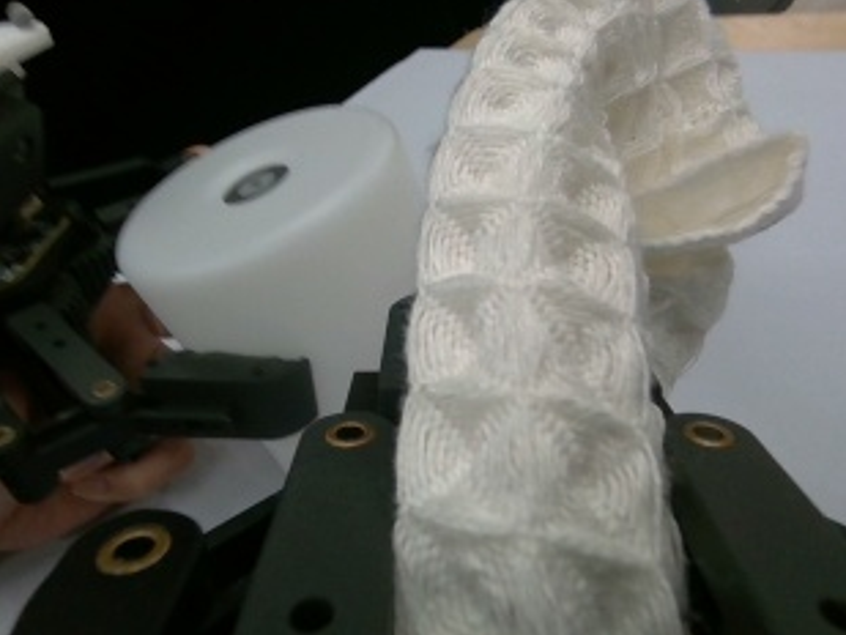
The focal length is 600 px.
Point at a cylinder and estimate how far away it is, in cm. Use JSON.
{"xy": [277, 242], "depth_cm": 14.1}
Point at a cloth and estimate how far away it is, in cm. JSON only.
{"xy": [548, 324], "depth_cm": 6.8}
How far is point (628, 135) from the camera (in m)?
0.103
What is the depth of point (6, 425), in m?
0.158
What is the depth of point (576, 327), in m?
0.068
